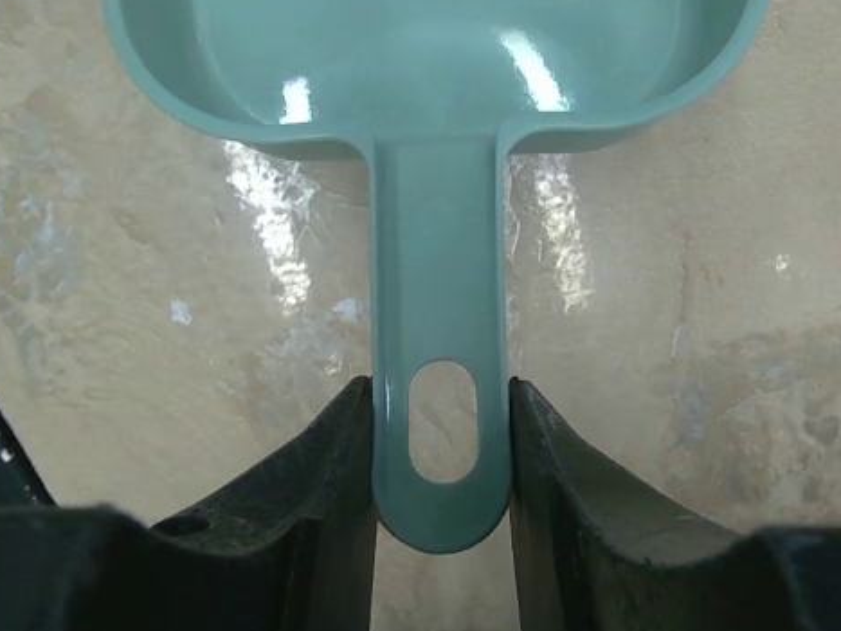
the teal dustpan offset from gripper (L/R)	Left: 4 millimeters.
